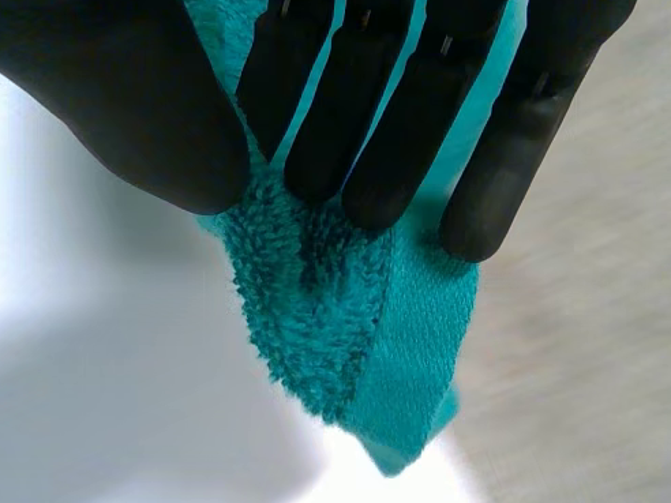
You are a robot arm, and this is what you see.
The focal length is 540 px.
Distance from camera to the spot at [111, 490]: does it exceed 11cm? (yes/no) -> Yes.
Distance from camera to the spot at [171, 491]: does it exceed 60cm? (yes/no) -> No.
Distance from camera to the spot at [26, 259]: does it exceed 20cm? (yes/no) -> Yes.
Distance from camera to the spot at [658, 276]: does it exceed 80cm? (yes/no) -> No.
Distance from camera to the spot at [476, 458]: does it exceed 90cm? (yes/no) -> No.
